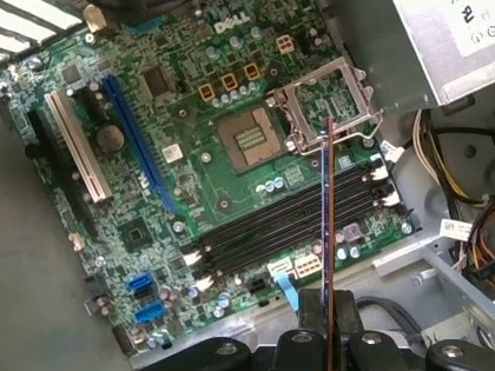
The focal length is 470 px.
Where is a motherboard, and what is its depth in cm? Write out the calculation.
Pixel: (171, 131)
Opposite edges: (61, 219), (371, 91)
Size in the image = √((371 - 61)² + (219 - 91)²) = 335 px
Physical size ≈ 25.0 cm
Distance from the camera = focal length · physical size / size in the image = 470 · 25.0 / 335 = 35.1 cm
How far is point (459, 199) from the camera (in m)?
0.35
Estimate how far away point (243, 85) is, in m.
0.35
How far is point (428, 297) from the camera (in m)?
0.37
